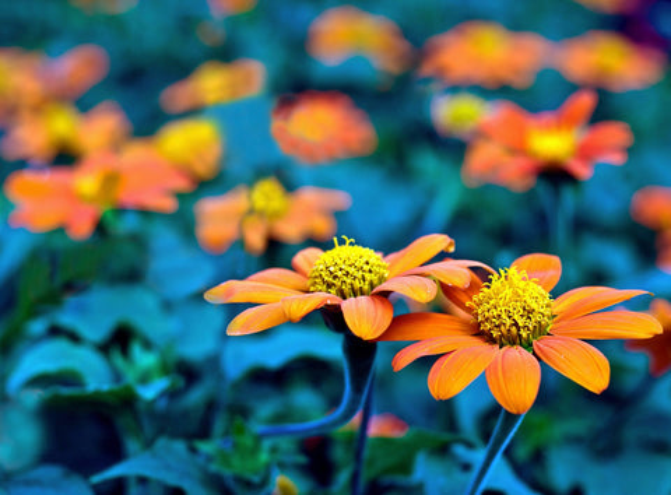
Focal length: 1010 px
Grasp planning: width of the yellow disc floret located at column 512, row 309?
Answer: 0.7 inches.
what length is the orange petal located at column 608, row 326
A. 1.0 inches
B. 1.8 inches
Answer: A.
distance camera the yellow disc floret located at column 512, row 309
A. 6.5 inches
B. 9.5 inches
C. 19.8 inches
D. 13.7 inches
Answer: B.
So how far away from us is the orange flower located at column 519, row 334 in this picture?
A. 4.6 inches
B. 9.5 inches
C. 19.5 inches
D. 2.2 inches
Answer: B.
